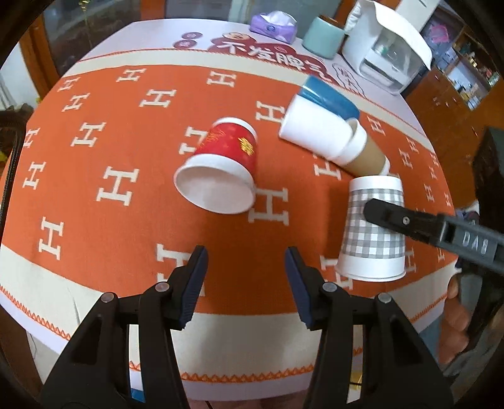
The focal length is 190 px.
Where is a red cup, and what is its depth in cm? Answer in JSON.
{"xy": [216, 179], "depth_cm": 16.7}
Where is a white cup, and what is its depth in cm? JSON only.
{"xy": [308, 125], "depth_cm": 22.1}
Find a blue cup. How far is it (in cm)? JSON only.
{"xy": [317, 91], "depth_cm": 24.9}
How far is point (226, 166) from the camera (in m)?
0.149
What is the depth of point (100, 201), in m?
0.176
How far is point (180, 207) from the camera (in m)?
0.197
